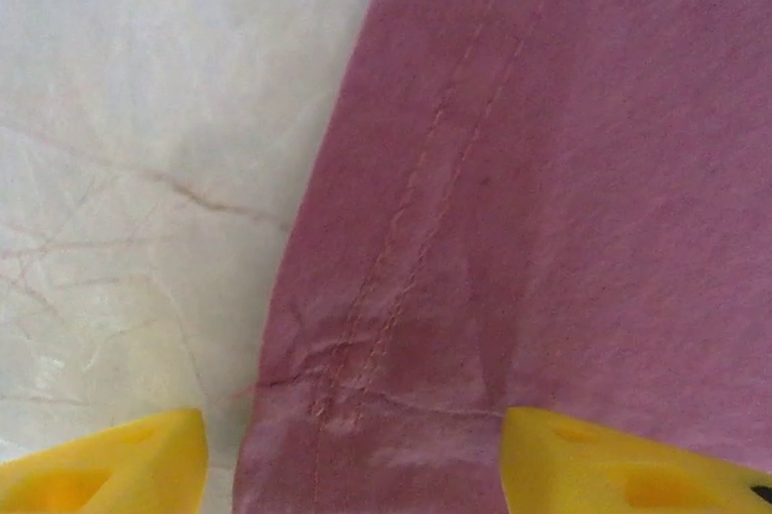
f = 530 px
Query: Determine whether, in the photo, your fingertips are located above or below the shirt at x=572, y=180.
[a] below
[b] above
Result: [a] below
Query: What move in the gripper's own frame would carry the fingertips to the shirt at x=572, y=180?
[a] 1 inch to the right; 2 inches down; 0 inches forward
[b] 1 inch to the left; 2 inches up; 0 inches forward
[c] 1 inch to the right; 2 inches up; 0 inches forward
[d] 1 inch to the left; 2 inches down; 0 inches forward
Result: [c] 1 inch to the right; 2 inches up; 0 inches forward
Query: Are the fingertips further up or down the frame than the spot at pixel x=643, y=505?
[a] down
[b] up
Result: [b] up
